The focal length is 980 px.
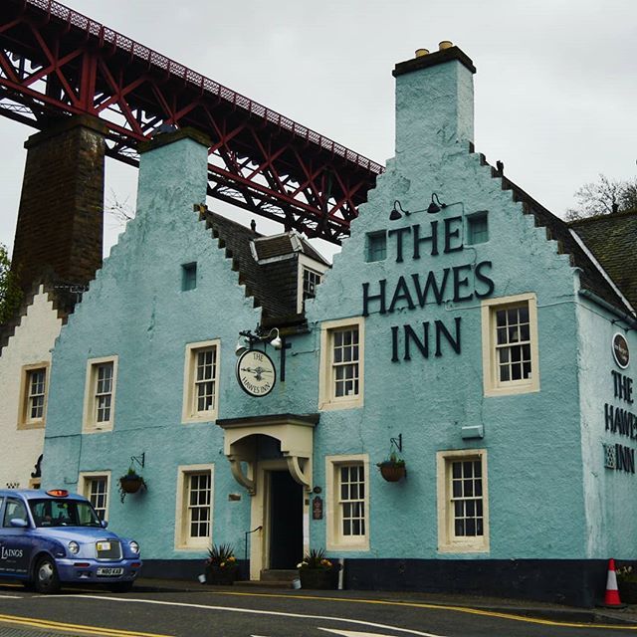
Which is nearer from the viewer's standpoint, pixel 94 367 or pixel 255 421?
pixel 255 421

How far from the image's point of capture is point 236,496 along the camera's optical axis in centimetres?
2169

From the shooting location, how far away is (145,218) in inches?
998

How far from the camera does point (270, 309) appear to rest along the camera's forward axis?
2322 centimetres

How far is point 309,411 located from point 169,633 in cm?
1041

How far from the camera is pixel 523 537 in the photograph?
1783 cm

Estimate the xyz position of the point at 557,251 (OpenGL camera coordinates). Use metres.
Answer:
(4.54, 1.27, -18.62)

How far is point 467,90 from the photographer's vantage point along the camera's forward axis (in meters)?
21.4

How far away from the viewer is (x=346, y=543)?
20.1 m

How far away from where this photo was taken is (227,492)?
72.1 ft

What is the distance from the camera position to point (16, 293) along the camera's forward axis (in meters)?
31.2

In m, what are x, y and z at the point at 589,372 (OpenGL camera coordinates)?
(5.05, -1.01, -18.30)

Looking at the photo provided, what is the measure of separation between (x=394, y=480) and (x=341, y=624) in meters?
7.12

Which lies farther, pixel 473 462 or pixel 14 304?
pixel 14 304

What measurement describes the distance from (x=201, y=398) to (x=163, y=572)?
407 cm

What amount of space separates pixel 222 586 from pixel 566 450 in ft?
25.1

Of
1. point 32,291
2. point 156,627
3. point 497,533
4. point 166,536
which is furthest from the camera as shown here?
point 32,291

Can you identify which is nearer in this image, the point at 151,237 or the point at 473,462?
the point at 473,462

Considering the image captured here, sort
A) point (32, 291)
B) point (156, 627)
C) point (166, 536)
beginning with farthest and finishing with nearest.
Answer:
point (32, 291) > point (166, 536) > point (156, 627)

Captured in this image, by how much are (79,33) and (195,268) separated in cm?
1953

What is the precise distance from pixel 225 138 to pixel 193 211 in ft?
81.7

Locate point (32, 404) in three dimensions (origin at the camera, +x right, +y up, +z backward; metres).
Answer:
(-8.00, -2.41, -27.47)

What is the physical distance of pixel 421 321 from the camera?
65.8 feet
